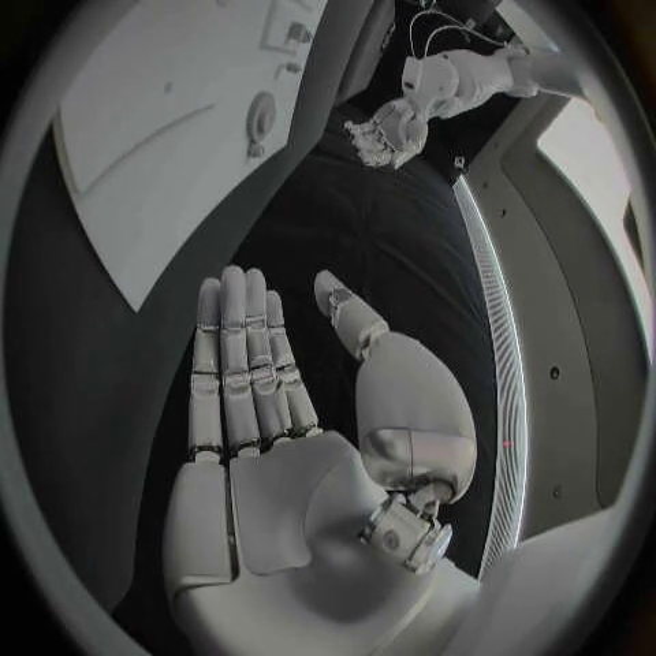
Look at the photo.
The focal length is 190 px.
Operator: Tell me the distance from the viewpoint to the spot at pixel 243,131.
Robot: 17.1 centimeters
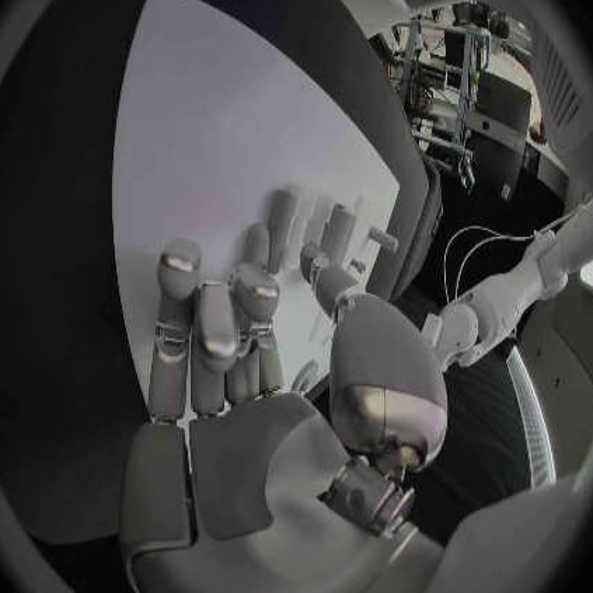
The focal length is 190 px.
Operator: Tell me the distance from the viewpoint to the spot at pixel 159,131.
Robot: 5.8 centimeters
